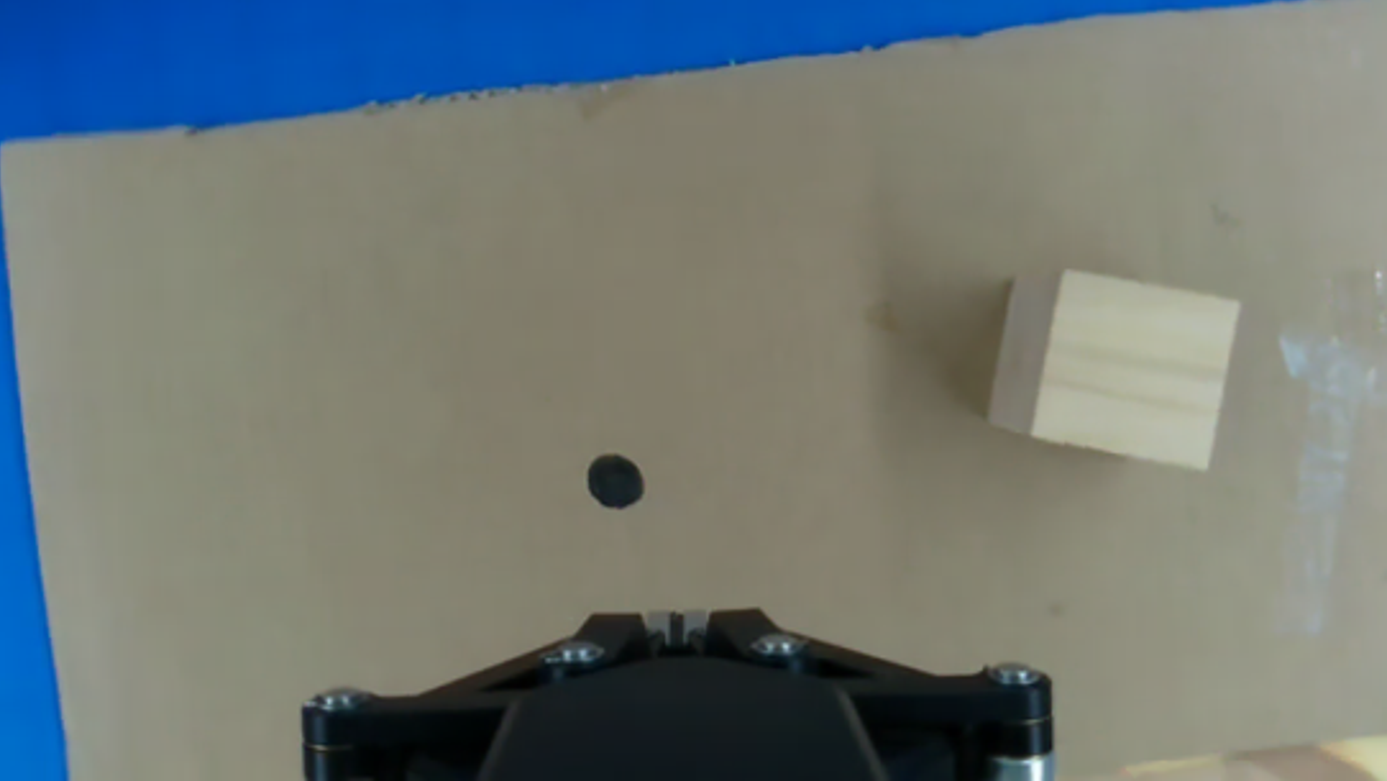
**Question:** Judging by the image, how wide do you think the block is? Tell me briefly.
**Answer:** Looks like 7.8 cm.

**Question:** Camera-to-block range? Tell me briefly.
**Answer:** 39.2 cm, roughly.

